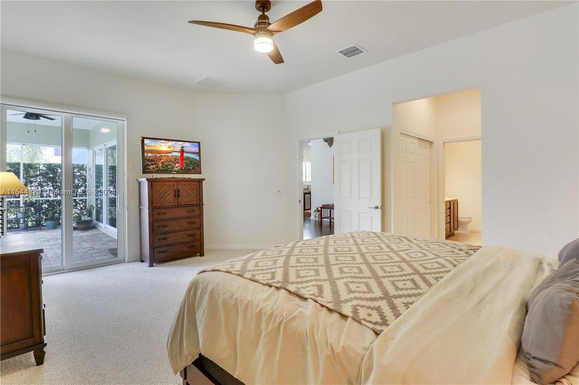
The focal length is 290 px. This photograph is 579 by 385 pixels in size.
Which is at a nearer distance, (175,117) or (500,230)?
(500,230)

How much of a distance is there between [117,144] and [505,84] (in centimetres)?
519

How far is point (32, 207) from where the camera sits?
12.3 ft

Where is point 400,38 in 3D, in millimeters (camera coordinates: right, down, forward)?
(1277, -1771, 3291)

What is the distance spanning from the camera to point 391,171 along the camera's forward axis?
4.00 m

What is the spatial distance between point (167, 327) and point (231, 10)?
2.92 meters

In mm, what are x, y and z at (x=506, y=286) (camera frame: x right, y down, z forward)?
(944, 409, 1249)

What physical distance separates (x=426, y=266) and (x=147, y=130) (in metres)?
4.56

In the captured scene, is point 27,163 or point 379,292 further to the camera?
point 27,163

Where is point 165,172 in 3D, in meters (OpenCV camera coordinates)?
(-2.05, -0.33, 4.73)

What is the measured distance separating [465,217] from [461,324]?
21.6ft

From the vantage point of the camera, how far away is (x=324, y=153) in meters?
9.32

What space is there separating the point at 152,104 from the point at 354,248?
4.27 metres

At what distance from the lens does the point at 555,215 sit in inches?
110

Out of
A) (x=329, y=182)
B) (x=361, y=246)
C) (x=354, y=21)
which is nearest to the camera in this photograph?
(x=361, y=246)

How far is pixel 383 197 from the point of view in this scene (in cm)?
408

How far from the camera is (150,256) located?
424 cm

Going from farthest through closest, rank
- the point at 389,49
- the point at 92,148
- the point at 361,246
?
1. the point at 92,148
2. the point at 389,49
3. the point at 361,246

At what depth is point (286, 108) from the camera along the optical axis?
5.30 metres

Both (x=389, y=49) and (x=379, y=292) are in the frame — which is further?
(x=389, y=49)

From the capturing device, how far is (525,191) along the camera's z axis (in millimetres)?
2963

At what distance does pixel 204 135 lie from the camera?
5.29 metres

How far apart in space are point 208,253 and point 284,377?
420 cm
